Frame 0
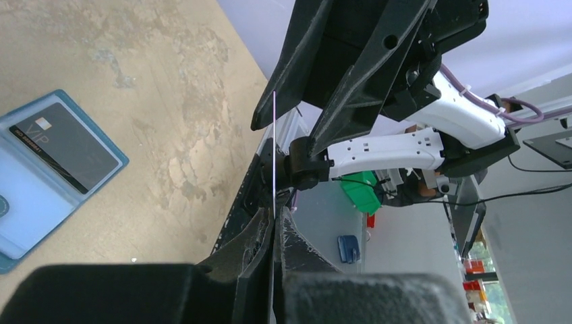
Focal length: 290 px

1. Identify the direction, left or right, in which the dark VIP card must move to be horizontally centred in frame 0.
Right.
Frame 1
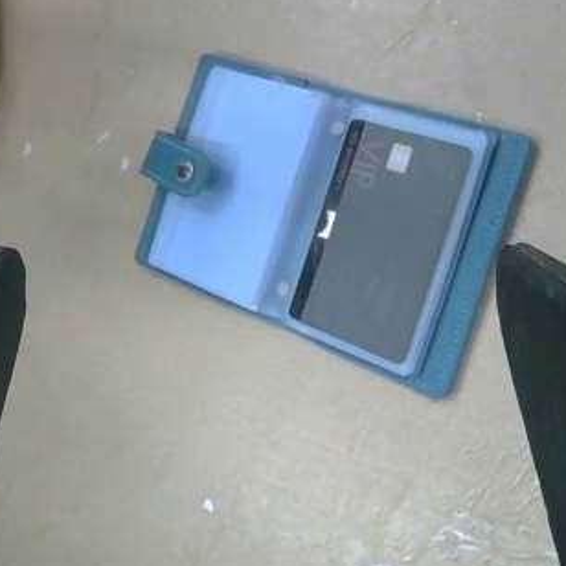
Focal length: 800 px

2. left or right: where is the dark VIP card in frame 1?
Right.
